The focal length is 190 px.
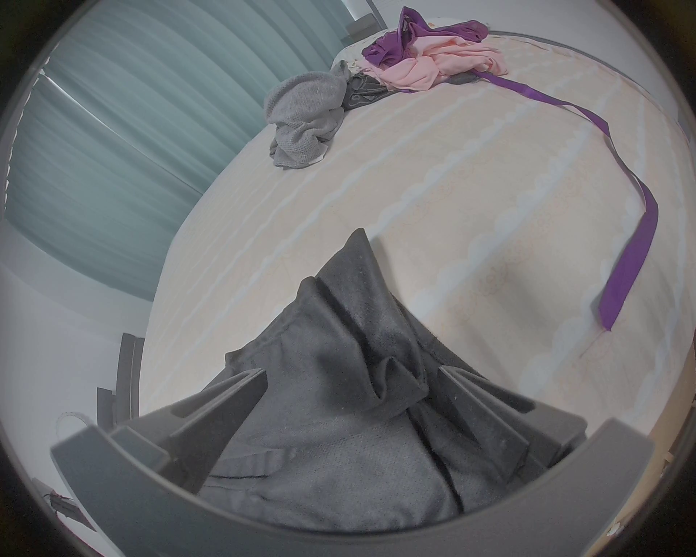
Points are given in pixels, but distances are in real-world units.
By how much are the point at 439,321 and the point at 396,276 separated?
43mm

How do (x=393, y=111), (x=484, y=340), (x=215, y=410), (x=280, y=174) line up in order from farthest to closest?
(x=280, y=174) → (x=393, y=111) → (x=484, y=340) → (x=215, y=410)

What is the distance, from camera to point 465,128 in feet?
0.483

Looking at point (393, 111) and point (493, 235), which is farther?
point (393, 111)

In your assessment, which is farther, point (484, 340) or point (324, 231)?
point (324, 231)

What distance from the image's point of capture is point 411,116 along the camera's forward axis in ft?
0.655

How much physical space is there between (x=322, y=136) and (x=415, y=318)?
1.025 ft

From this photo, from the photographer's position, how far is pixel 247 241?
0.274 meters

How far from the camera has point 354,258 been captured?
12.7cm

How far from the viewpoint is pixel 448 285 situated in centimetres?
11.0

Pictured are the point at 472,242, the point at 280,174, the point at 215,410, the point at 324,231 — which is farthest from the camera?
the point at 280,174

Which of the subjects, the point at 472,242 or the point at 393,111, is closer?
the point at 472,242

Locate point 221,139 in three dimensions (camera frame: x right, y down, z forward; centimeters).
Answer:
(-88.5, -97.9, 97.3)

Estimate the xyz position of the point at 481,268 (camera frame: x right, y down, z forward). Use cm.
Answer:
(8.5, -0.6, 10.3)

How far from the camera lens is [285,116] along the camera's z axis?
9.01 inches

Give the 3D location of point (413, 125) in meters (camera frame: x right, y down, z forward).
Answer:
(0.084, -0.193, 0.190)

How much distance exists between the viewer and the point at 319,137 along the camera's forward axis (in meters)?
0.267

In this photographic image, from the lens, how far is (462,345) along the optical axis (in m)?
0.094

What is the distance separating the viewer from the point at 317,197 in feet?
0.716

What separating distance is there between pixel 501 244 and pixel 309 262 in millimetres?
160

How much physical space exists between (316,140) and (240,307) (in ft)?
0.840

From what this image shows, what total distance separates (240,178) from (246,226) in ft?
1.168

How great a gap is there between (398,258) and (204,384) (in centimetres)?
29.9
